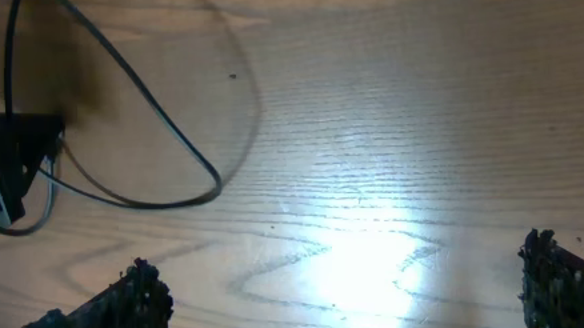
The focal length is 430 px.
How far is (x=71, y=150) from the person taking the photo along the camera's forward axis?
404 millimetres

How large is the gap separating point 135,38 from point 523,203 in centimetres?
31.9

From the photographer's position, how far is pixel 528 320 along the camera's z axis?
77 millimetres

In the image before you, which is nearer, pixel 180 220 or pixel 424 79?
pixel 424 79

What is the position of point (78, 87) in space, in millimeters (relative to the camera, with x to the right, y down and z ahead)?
(-181, -66, 379)

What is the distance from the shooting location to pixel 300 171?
34.3 cm

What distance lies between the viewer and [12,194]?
31.0 centimetres

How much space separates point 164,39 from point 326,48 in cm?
12.8

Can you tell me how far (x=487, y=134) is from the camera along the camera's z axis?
0.29 metres

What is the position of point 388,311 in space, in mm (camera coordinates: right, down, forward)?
(81, 122, 364)

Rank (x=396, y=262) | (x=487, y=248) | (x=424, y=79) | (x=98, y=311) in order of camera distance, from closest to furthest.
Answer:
(x=98, y=311) < (x=424, y=79) < (x=487, y=248) < (x=396, y=262)

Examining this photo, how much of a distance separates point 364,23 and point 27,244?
0.40 meters

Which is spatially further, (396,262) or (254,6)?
(396,262)

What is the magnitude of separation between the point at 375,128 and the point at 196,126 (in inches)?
5.70

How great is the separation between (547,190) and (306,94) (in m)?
0.18

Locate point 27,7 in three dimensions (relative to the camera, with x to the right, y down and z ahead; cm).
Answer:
(-21.8, -13.0, 36.6)

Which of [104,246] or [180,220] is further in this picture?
[104,246]

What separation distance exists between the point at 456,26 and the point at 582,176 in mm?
134

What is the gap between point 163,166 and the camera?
0.38 meters

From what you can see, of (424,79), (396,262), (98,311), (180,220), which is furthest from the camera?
(180,220)

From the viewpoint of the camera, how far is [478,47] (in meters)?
0.27

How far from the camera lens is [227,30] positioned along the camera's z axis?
321 mm

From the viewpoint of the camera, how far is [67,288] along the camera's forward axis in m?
0.47
